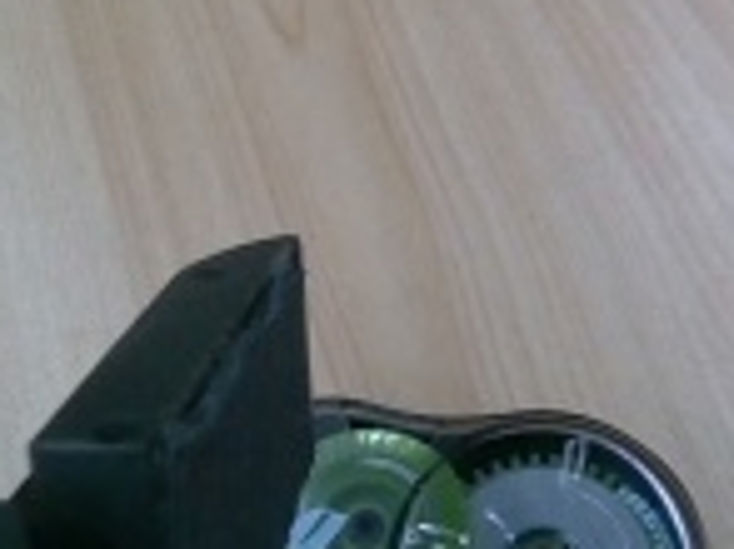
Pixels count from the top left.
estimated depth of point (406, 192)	20.5 centimetres
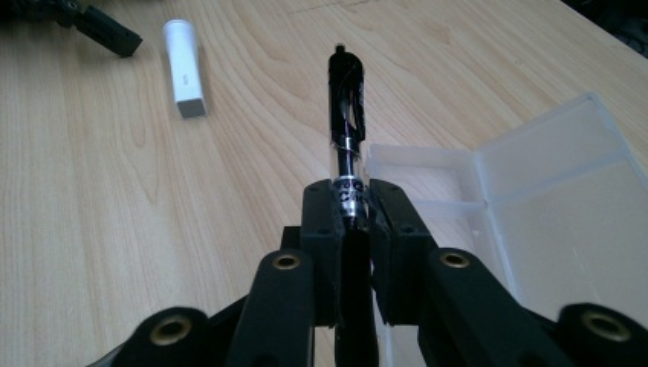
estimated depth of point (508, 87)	29.7 centimetres
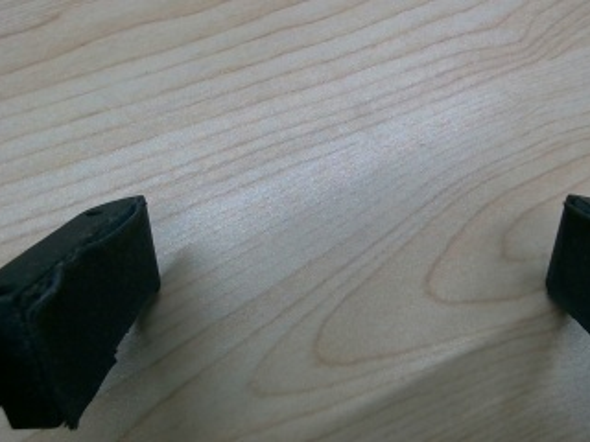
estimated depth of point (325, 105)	11.4 centimetres
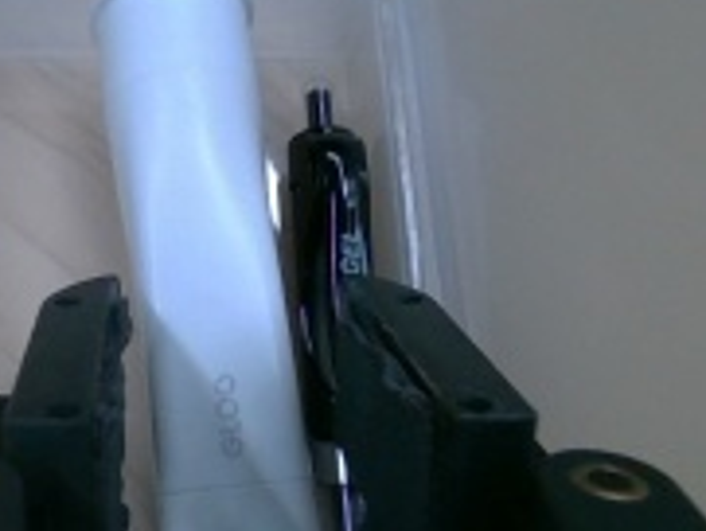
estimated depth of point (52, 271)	13.1 centimetres
